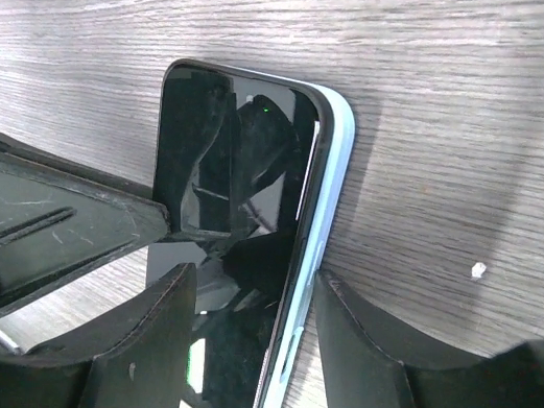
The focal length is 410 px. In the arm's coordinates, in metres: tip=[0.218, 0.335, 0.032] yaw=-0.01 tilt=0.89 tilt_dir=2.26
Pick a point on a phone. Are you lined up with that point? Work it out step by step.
Phone: pixel (228, 190)
Where the gripper would land, going straight down: (252, 279)
Error right in the image ≈ -0.007 m
Error up in the image ≈ 0.032 m
Image right, in the arm's axes = (cos(yaw), sin(yaw)) = (cos(-0.01), sin(-0.01)) = (1.000, -0.010)
Image up, in the arm's axes = (-sin(yaw), cos(yaw)) = (0.010, 1.000)
Move = error right * image right + error up * image up = -0.007 * (1.000, -0.010) + 0.032 * (0.010, 1.000) = (-0.007, 0.032) m
Goal = tip + move = (0.218, 0.335) + (-0.007, 0.032) = (0.211, 0.367) m
Distance to move = sqrt((-0.007)^2 + 0.032^2) = 0.033 m
Lined up (within 0.02 m)? 0.033 >= 0.02, so no
